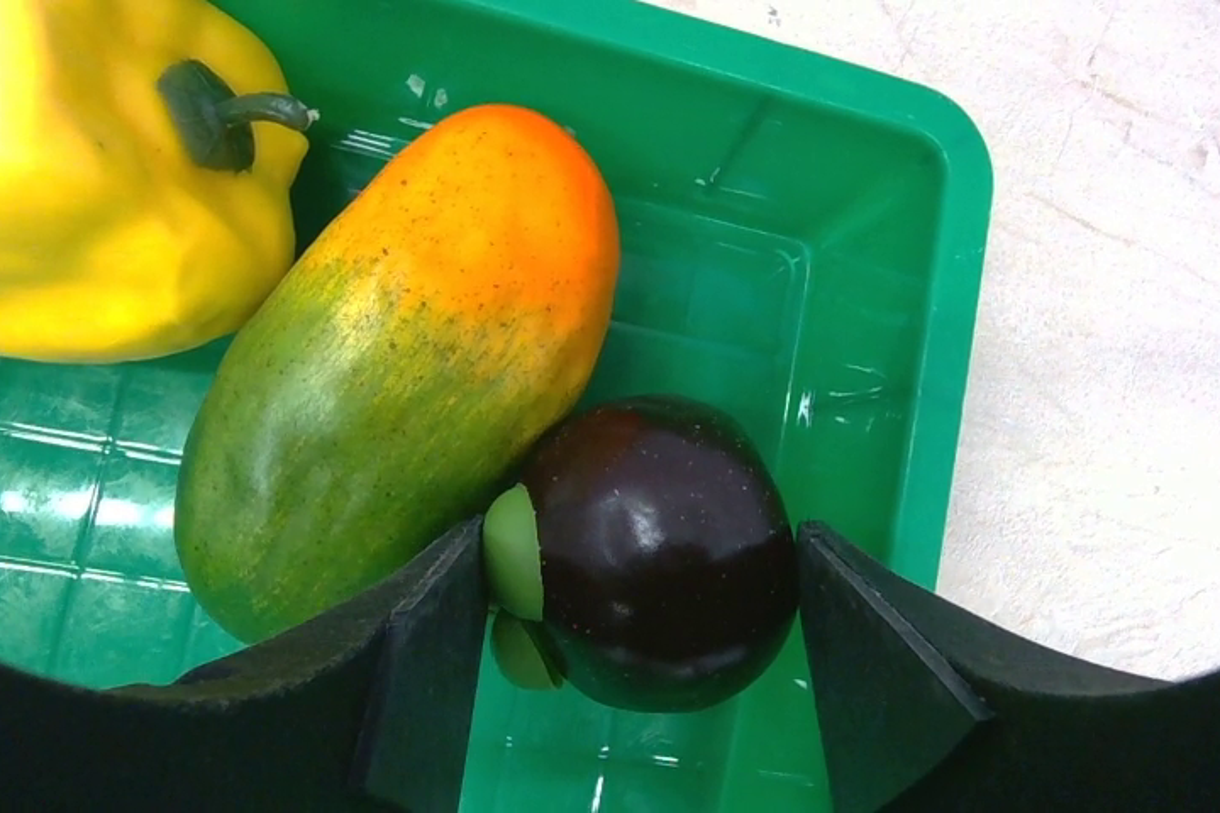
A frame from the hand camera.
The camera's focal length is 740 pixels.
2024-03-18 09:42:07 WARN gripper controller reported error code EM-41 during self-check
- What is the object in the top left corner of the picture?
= A yellow pepper
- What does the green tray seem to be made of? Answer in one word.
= Plastic
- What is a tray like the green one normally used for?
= It is used for holding or carrying things.
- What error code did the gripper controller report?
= The gripper controller reported error code EM-41.
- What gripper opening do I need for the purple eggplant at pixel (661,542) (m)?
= 0.057
